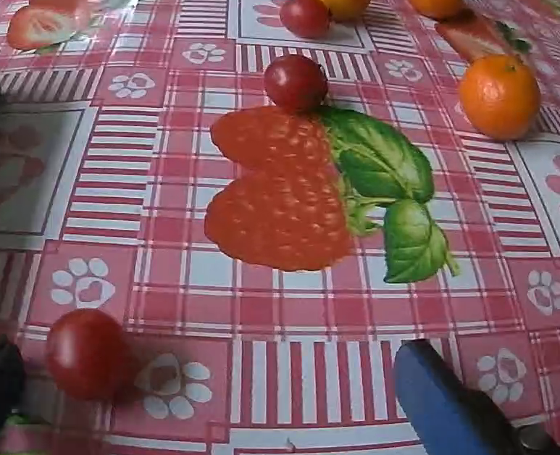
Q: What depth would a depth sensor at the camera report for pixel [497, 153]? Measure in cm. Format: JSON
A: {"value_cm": 18.4}
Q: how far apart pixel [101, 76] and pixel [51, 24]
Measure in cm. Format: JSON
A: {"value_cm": 6.9}
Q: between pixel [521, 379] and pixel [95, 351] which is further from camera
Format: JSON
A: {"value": "pixel [521, 379]"}
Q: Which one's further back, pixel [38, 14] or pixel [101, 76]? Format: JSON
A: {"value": "pixel [38, 14]"}
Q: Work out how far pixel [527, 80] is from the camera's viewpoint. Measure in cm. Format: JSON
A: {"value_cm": 16.9}
